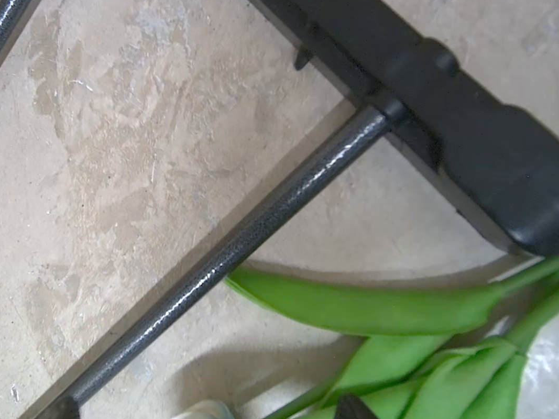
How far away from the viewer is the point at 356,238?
0.154 m

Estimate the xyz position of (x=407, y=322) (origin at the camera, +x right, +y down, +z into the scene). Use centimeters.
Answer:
(4.3, 3.8, 13.8)

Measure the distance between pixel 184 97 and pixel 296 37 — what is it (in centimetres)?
5.9

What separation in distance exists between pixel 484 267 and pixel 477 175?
0.039 m

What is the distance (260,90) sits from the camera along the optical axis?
16.3cm

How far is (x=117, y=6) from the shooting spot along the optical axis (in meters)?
0.179

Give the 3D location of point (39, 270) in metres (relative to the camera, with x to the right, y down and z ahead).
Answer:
(-0.147, 0.035, 0.190)

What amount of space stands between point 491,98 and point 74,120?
0.627 feet

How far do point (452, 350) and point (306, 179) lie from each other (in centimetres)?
7.4

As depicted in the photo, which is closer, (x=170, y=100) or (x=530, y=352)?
(x=530, y=352)

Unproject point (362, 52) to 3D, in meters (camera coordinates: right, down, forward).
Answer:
(0.027, -0.050, 0.131)

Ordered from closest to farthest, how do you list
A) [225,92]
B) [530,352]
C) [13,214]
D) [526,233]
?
[526,233] → [530,352] → [225,92] → [13,214]

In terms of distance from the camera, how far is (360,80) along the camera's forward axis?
138 millimetres

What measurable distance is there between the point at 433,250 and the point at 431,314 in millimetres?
23

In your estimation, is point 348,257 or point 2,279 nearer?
point 348,257

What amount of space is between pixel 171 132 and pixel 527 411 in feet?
0.573

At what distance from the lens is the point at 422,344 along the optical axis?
137mm

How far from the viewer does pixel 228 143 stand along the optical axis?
0.166 meters

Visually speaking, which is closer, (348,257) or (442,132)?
(442,132)

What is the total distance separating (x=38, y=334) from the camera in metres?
0.190

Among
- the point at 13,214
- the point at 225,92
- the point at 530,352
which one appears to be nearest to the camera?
the point at 530,352

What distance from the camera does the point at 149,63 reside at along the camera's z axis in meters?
0.175

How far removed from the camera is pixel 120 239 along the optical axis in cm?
17.8
